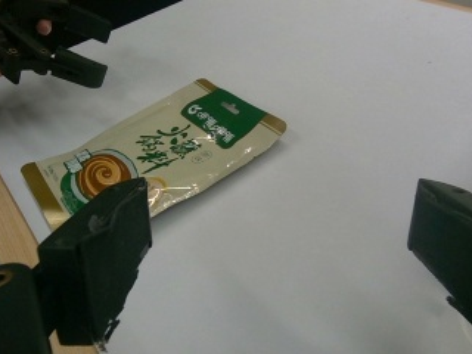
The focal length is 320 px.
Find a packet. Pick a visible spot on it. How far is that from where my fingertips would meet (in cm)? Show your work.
Where the fingertips would meet: at (277, 195), depth ≈ 11.2 cm
Packet: at (182, 143), depth ≈ 26.7 cm
Forward = object depth - fingertip depth = 26.7 - 11.2 = 15.5 cm
Right of the fingertips ≈ -6.7 cm
Down from the fingertips ≈ -3.4 cm
Total distance = √(forward² + right² + down²) = √(15.5² + (-6.7)² + (-3.4)²) = 17.2 cm
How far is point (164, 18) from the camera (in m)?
0.441
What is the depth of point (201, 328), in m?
0.181
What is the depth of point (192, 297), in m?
0.193
